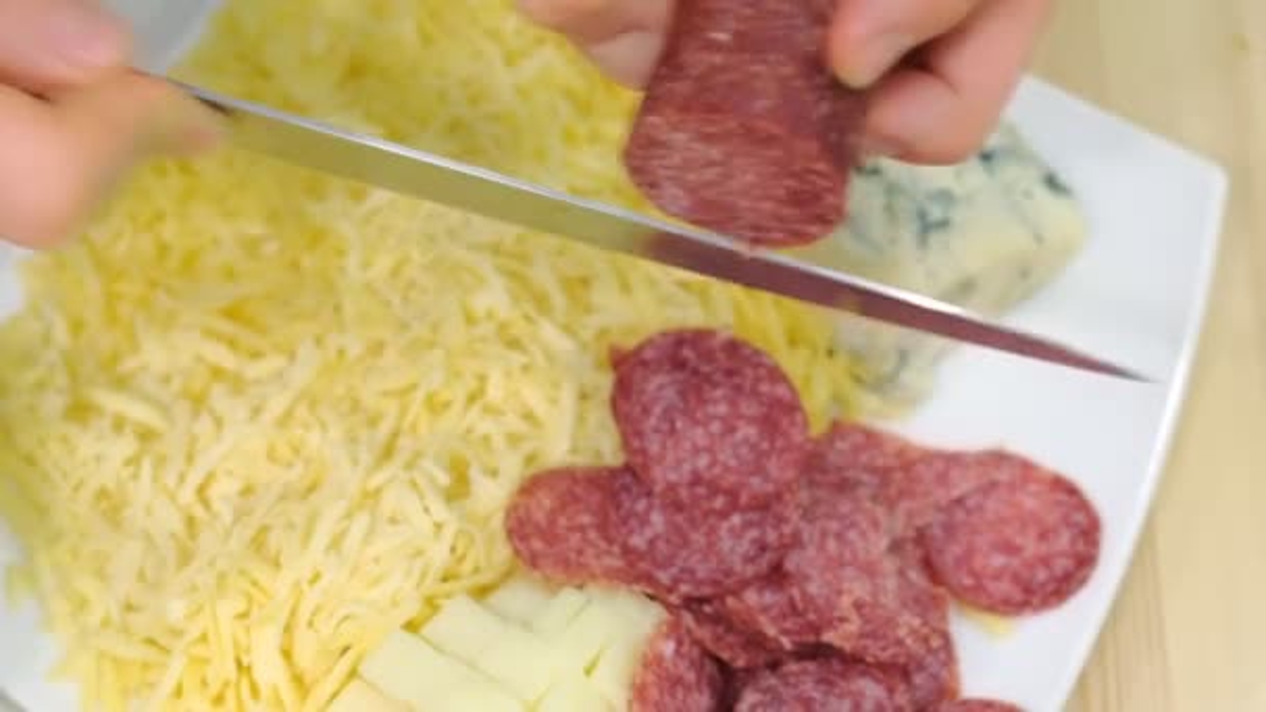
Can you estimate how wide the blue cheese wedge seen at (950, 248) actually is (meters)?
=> 0.067 m
